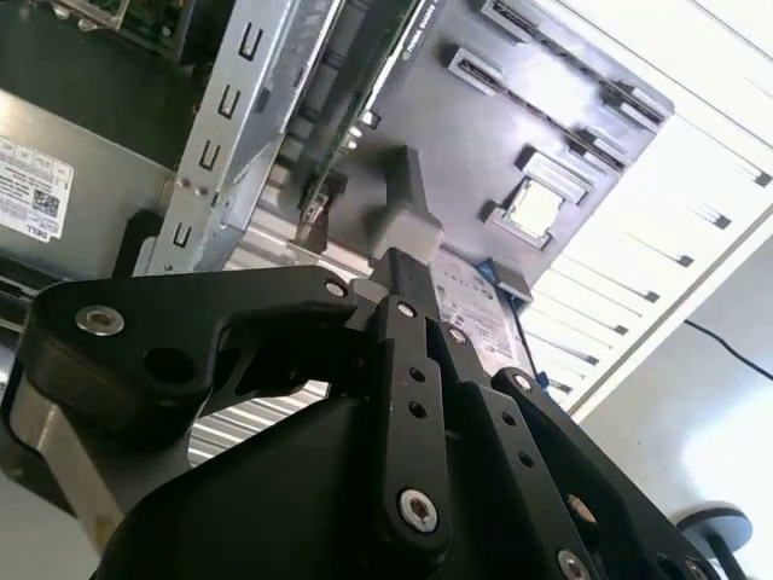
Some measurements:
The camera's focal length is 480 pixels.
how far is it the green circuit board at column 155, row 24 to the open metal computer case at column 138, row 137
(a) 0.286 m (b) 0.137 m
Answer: (b)
